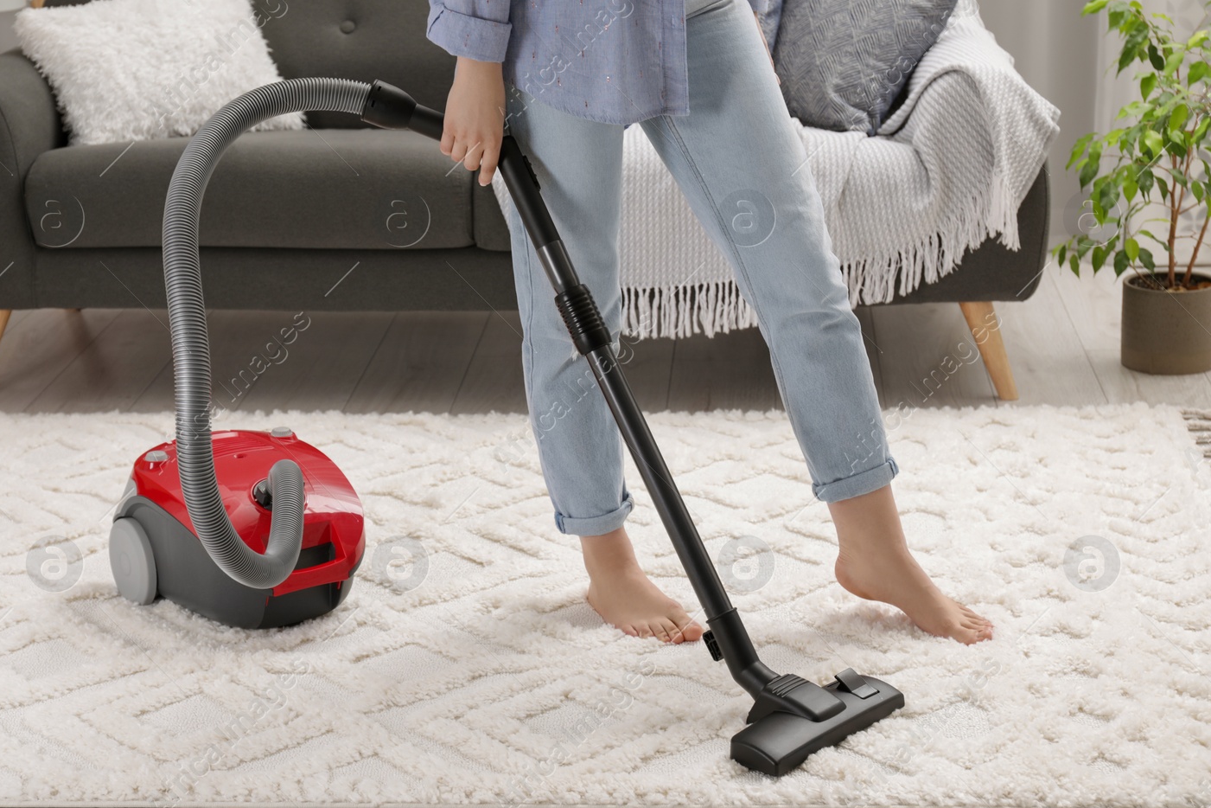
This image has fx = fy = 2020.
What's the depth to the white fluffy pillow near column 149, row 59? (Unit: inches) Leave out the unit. 143.6
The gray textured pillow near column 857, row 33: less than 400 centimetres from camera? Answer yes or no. Yes.
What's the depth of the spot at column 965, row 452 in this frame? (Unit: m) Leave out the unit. 3.086
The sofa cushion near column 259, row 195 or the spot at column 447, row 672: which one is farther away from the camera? sofa cushion near column 259, row 195
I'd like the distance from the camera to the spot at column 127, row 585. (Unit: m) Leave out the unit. 2.692
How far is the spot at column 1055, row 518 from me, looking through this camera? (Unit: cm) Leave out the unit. 284.4
